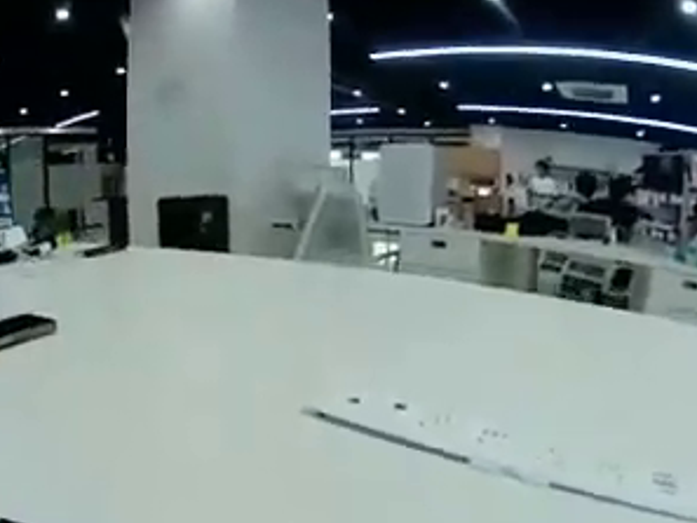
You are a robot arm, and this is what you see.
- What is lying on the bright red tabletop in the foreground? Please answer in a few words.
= The tabletop is white, not red.
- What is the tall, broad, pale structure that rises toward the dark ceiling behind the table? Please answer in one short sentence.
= It is a pillar.
- Quick one: depth of the spot at pixel (379,102) in meters? A rough figure will do. Just the number.
= 5.7
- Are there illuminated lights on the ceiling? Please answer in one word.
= Yes
